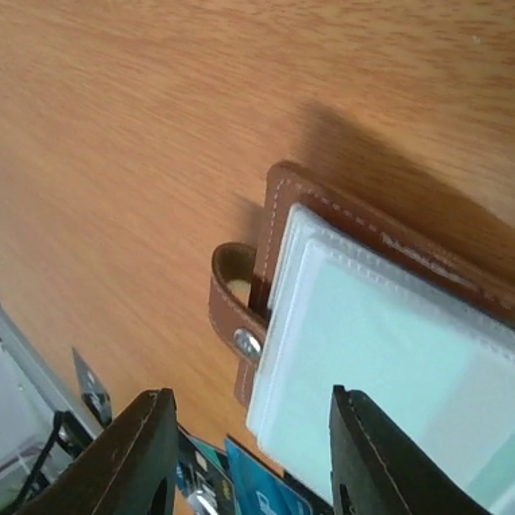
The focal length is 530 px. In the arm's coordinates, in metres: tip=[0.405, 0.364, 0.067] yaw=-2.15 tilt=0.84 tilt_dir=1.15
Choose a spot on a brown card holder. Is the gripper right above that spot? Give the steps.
Brown card holder: at (240, 322)
Where the gripper would land: (363, 333)
Gap right in the image: about -0.035 m
Gap up in the image: about -0.018 m, after correcting for the viewing angle (in raw pixels, the point is above the landing spot)
Image right, in the arm's axes = (cos(yaw), sin(yaw)) = (cos(-2.15), sin(-2.15)) = (-0.547, -0.837)
Image up, in the arm's axes = (-sin(yaw), cos(yaw)) = (0.837, -0.547)
Move = gap right * image right + gap up * image up = -0.035 * (-0.547, -0.837) + (-0.018) * (0.837, -0.547) = (0.004, 0.039) m
Target = tip + move = (0.405, 0.364) + (0.004, 0.039) = (0.409, 0.403) m
Length of the move = sqrt(0.004^2 + 0.039^2) = 0.039 m
Lined up (within 0.02 m)? 0.039 >= 0.02, so no
